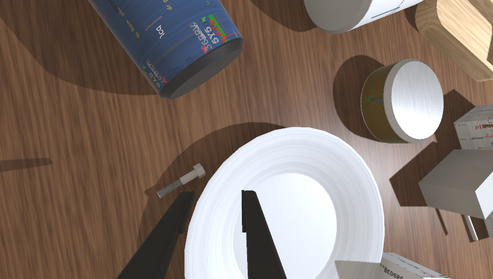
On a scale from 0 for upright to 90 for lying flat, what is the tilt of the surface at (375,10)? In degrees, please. 26
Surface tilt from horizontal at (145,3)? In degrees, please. 28
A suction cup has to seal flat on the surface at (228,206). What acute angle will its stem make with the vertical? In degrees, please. 25
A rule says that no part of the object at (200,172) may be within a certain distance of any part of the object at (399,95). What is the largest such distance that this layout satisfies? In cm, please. 17.2
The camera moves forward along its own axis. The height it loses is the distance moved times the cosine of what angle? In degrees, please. 21
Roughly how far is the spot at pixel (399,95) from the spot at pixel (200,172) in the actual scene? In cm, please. 19.5
